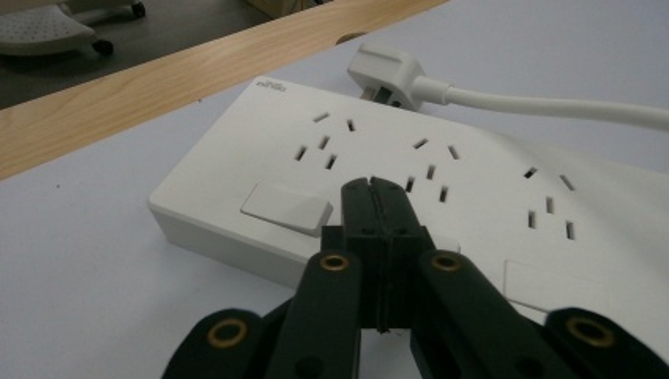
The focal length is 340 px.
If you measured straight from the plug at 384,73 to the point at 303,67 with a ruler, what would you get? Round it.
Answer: ~0.08 m
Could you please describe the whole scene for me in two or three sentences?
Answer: A white power strip with several sets of slots and switches lies on a pale surface, with a white plug and cable just behind it. A black gripper with brass-coloured rings at its joints reaches in from the bottom of the view. Beyond the light wooden edge of the surface, a grey floor and part of a wheeled base can be seen.
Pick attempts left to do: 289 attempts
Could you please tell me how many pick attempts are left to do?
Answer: 289 attempts
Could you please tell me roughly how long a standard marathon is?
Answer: A standard marathon is about 42.2 kilometres long.
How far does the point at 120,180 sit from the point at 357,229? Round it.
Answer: ~0.13 m
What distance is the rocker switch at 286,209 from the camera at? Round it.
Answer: ~0.12 m
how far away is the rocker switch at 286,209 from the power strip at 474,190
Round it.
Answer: ~0.07 m
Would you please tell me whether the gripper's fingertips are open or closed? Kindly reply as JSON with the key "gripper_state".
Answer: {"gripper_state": "closed"}
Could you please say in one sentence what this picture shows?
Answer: The picture shows a black gripper held in front of a white power strip on a pale surface.
